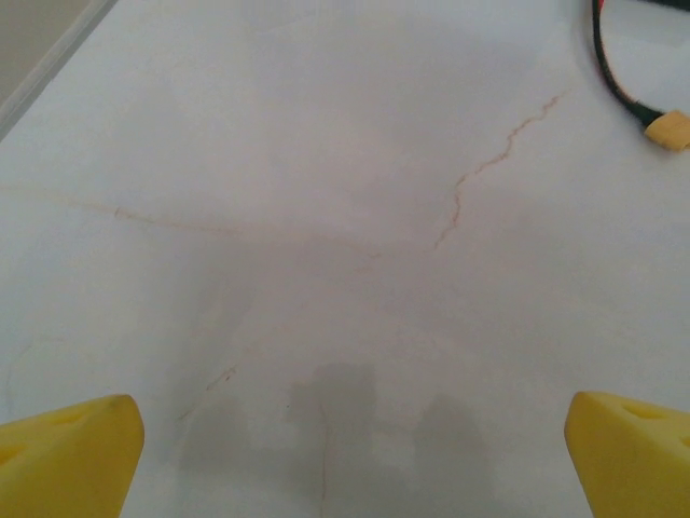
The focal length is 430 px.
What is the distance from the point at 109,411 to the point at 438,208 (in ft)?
0.422

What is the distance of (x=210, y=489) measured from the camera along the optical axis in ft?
0.442

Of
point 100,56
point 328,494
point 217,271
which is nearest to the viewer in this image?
point 328,494

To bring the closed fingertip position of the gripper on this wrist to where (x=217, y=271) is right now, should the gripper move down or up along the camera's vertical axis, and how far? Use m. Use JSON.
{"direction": "up", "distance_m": 0.030}

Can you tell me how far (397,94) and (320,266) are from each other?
0.084 m

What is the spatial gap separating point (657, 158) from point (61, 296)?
243mm

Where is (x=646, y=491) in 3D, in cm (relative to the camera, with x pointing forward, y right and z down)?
(7.0, 5.0, 3.9)

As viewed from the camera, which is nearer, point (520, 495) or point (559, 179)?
point (520, 495)

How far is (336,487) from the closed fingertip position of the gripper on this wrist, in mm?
58

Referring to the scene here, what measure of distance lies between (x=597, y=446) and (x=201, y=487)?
11.5 cm

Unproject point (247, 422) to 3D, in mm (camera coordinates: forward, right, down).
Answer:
(141, -33, 55)

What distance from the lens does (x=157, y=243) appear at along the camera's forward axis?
160 millimetres

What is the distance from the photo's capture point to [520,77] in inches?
7.44

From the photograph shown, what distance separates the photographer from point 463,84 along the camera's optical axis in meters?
0.187

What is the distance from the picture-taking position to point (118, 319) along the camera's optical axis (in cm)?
15.1

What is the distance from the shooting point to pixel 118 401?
87 mm

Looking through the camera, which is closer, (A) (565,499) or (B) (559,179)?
(A) (565,499)

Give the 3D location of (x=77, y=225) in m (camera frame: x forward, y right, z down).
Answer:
(0.161, -0.103, -0.013)

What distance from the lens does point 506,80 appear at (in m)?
0.188

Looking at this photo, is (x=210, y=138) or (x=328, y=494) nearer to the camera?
(x=328, y=494)

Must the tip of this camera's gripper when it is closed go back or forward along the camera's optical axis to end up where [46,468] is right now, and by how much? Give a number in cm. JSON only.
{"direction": "back", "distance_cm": 2.6}

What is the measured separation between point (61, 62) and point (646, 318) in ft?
0.868

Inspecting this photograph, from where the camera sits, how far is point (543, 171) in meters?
0.174

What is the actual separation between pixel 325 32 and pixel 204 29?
0.055 m

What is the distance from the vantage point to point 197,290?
0.507 feet

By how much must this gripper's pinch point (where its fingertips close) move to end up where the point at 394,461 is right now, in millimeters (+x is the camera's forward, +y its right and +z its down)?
(46, 14, 32)

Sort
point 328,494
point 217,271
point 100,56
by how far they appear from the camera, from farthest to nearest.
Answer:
point 100,56, point 217,271, point 328,494
